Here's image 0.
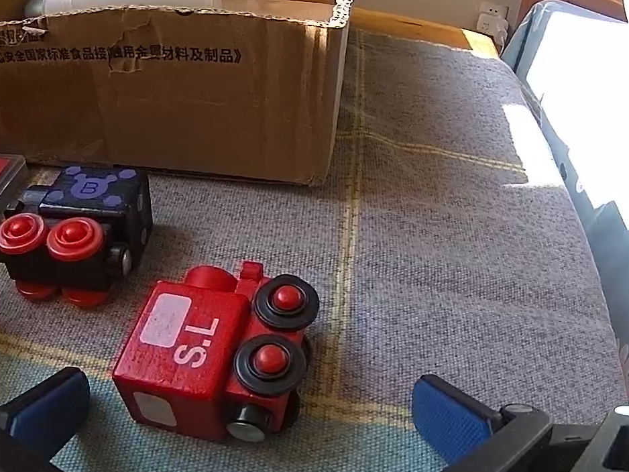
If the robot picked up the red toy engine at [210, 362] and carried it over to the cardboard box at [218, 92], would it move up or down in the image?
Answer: up
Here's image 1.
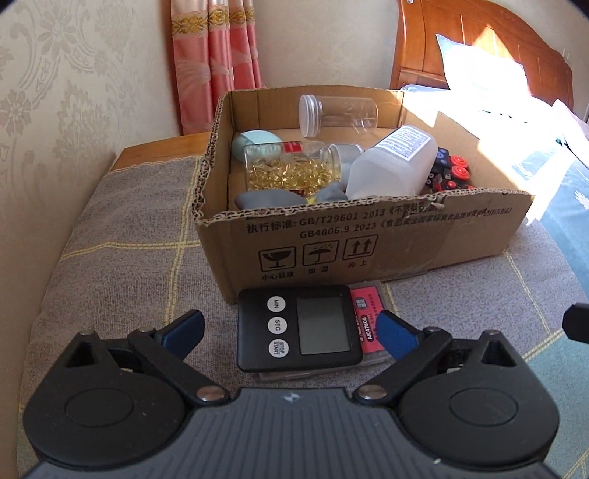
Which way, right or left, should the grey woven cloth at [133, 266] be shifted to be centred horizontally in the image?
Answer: right
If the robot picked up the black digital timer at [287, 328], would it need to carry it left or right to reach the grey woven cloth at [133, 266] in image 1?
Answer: left
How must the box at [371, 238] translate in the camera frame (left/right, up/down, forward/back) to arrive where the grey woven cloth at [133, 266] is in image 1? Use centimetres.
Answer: 17.4 cm to the left, then 2.1 cm down, then 4.3 cm forward
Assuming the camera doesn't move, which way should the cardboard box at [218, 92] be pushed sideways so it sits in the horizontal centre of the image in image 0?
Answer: right
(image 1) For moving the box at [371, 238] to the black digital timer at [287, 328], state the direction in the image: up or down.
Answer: down
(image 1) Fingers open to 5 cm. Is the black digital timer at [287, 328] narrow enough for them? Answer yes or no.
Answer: no
